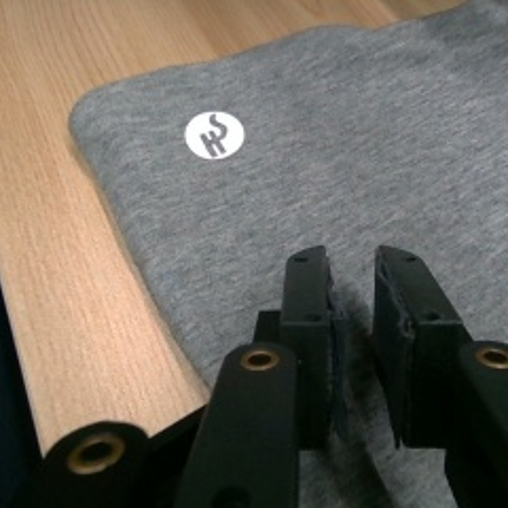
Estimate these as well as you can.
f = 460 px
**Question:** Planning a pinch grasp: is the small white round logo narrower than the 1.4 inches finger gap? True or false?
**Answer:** True.

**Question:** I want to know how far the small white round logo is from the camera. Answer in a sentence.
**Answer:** The estimated depth of the small white round logo from the camera is 6 inches.

